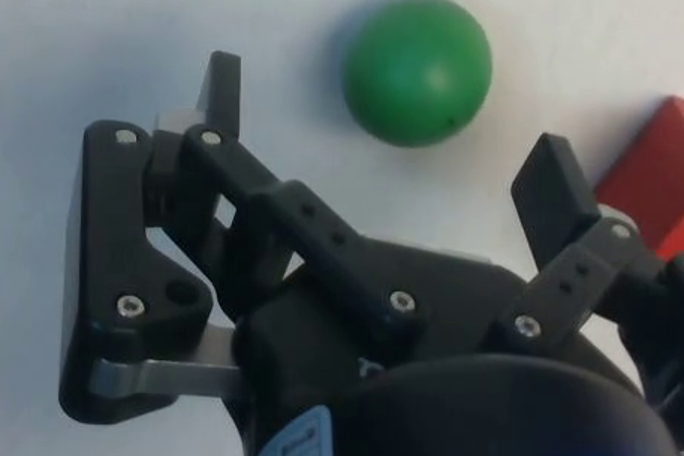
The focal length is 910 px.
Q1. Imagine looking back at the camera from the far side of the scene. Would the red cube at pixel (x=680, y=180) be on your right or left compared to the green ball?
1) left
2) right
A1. 1

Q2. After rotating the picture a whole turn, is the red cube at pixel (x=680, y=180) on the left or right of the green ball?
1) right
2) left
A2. 1

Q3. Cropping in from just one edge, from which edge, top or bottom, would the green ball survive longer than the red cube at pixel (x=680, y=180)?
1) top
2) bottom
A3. 2

